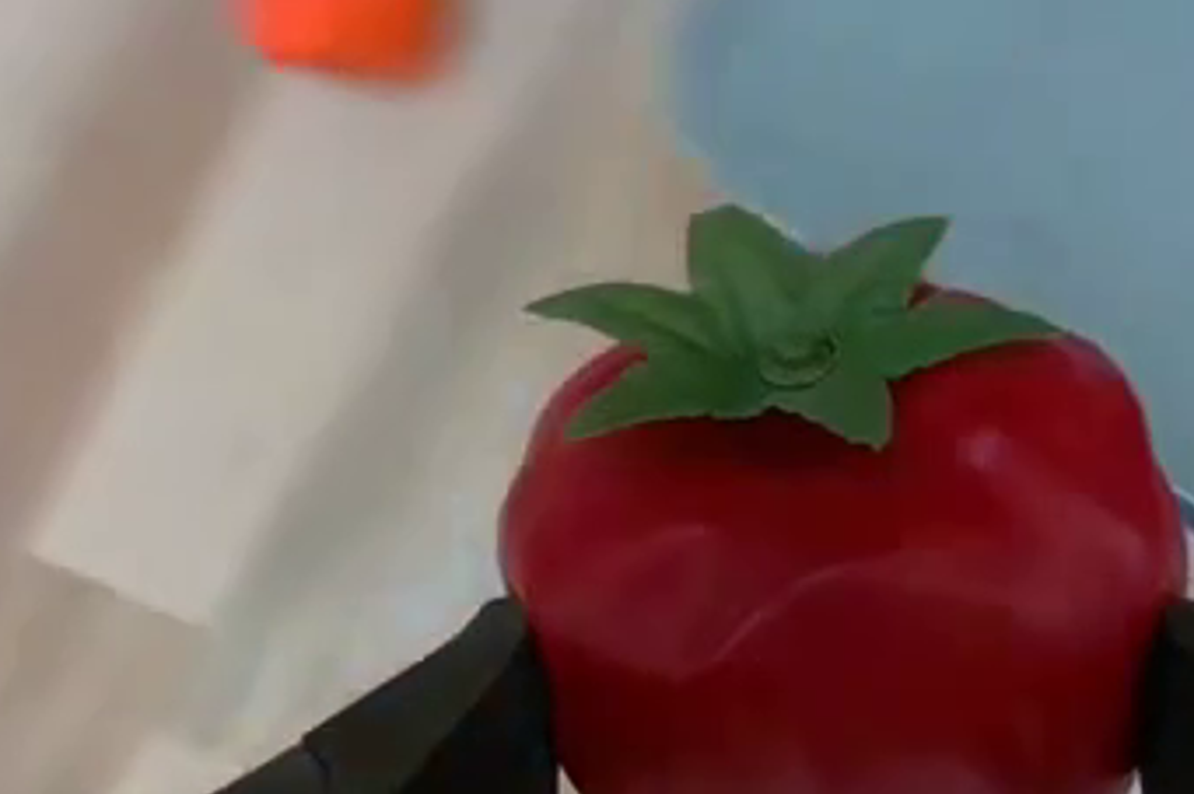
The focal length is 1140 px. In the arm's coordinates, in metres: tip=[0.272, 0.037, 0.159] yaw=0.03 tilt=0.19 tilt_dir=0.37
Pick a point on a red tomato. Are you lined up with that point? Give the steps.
Red tomato: pixel (835, 645)
Going straight down, the gripper lands at: (847, 662)
Error right in the image ≈ -0.007 m
Error up in the image ≈ 0.011 m
Image right, in the arm's axes = (cos(yaw), sin(yaw)) = (cos(0.03), sin(0.03)) = (1.000, 0.030)
Image up, in the arm's axes = (-sin(yaw), cos(yaw)) = (-0.030, 1.000)
Move = error right · image right + error up · image up = -0.007 · (1.000, 0.030) + 0.011 · (-0.030, 1.000) = (-0.007, 0.011) m
Target = tip + move = (0.272, 0.037) + (-0.007, 0.011) = (0.265, 0.048) m
Distance to move = √((-0.007)² + 0.011²) = 0.013 m
Lined up (within 0.02 m)? 0.013 < 0.02, so yes
